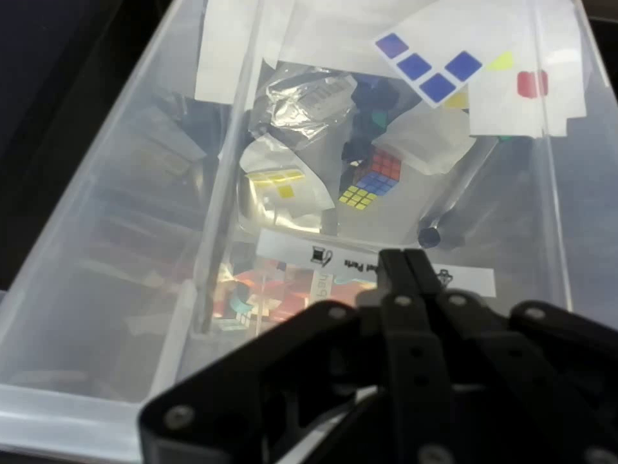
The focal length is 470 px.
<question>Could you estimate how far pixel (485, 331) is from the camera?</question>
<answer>11 centimeters</answer>
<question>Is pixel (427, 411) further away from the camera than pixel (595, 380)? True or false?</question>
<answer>false</answer>
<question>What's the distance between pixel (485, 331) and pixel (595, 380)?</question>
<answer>3 centimeters</answer>
